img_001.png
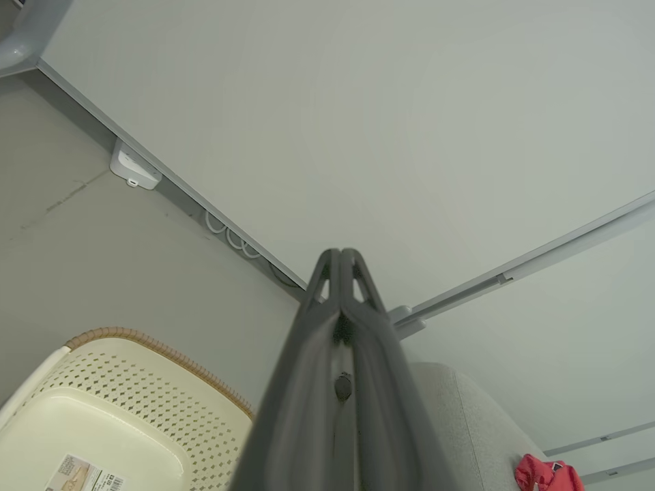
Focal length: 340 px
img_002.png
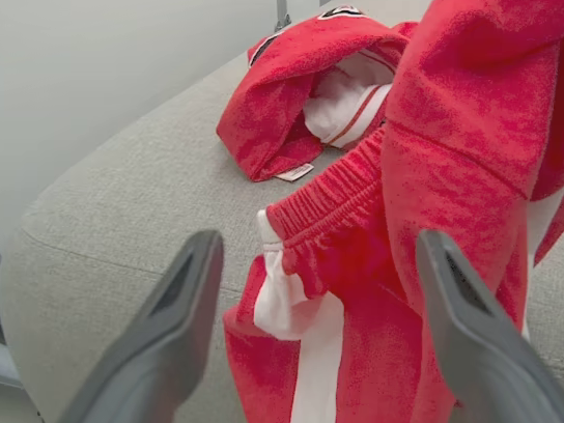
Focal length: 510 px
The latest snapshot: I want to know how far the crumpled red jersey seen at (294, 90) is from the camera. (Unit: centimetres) 36.5 cm
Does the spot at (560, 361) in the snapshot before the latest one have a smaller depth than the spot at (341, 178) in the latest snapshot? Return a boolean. false
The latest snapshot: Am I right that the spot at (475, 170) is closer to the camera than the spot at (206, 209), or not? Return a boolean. true
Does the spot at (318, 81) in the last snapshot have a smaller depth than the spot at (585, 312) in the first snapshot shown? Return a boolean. true
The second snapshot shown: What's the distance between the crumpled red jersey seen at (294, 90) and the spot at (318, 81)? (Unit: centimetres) 3.0 cm
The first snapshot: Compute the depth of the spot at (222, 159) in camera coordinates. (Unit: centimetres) 66.7 cm
